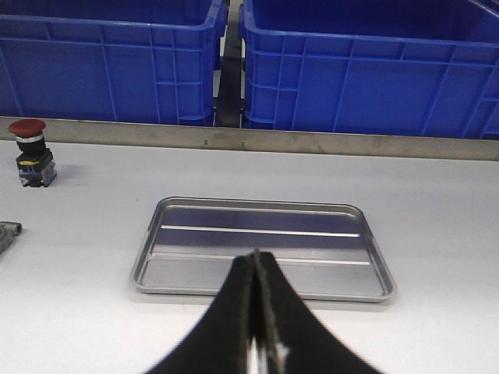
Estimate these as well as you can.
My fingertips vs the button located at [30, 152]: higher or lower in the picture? lower
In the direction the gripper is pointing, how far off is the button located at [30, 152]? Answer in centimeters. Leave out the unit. 33.9
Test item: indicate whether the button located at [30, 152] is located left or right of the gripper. left
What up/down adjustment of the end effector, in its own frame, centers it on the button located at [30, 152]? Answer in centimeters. 6.1 down
